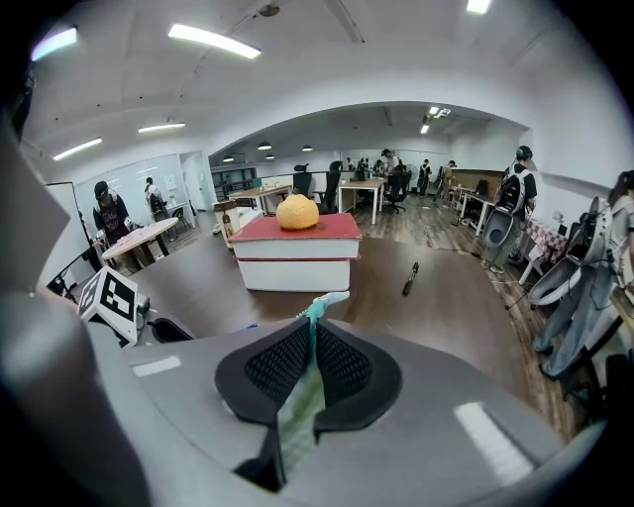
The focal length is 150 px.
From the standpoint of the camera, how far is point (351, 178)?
3431 millimetres

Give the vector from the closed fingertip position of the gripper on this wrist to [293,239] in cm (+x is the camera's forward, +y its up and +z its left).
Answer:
(17.4, 7.1, 3.5)

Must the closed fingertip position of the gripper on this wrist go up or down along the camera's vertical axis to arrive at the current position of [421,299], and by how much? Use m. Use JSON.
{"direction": "down", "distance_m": 0.061}

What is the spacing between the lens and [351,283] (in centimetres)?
35.9

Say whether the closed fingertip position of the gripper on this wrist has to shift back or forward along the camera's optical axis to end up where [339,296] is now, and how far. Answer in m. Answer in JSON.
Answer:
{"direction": "forward", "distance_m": 0.043}

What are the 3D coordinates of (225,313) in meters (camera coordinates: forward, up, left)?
(0.288, -0.144, 0.202)

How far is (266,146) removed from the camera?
452.2 centimetres

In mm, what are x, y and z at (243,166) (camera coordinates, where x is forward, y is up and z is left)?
(4851, 3058, 2719)

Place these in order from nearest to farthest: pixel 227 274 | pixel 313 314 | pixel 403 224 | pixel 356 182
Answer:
pixel 313 314 → pixel 227 274 → pixel 403 224 → pixel 356 182

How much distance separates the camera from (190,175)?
14.266ft

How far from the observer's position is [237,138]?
126.60 inches

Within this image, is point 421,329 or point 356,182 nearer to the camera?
point 421,329

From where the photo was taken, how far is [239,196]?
2.657 meters

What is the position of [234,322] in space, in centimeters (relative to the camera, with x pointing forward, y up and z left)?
(26.8, -15.2, 16.9)

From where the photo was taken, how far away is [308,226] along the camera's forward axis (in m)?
0.329

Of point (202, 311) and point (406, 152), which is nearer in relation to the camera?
point (202, 311)

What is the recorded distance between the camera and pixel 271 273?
0.324 m

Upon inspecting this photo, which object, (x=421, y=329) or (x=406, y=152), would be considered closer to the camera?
(x=421, y=329)

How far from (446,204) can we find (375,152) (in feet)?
10.361

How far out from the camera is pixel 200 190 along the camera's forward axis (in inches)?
183.37

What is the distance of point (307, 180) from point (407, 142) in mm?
4723

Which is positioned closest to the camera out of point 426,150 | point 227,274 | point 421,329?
point 421,329

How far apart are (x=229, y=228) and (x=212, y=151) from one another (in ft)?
17.761

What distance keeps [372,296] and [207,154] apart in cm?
627.7

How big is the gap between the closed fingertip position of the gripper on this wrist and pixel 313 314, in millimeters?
19

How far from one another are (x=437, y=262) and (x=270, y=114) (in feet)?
13.026

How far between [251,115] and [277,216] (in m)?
4.263
